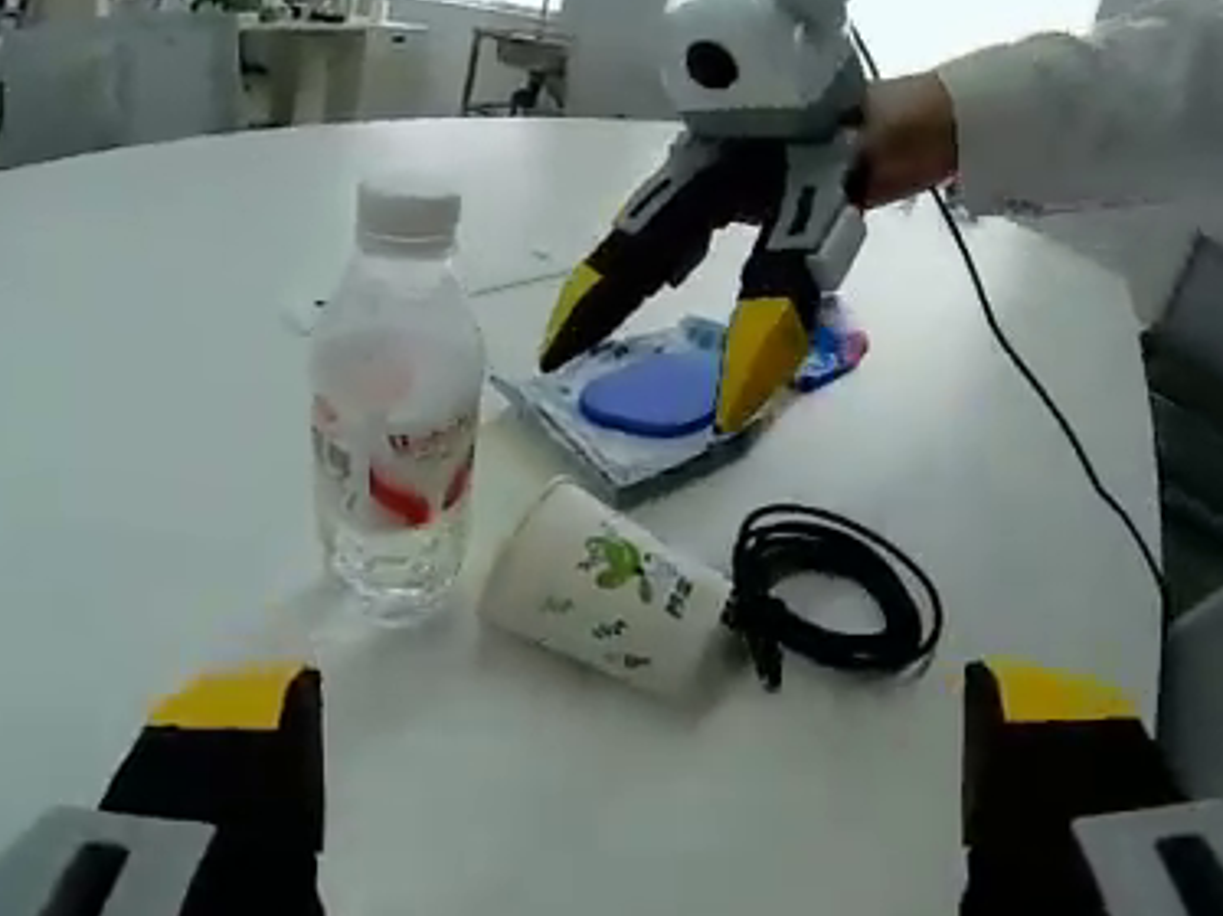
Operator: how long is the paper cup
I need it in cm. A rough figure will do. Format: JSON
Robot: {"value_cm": 9}
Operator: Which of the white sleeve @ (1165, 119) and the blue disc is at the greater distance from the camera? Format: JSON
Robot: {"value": "blue disc"}
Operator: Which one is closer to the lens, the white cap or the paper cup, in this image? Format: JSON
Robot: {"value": "white cap"}
